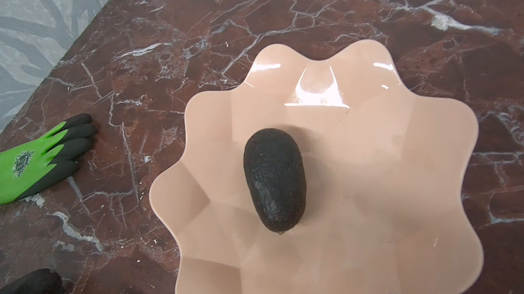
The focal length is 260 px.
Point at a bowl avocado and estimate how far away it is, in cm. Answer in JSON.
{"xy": [274, 183], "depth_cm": 21.6}
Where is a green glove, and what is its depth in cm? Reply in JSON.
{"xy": [31, 167], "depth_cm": 38.7}
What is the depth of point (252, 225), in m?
0.247
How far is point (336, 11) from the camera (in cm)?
36.0
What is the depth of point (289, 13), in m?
0.388
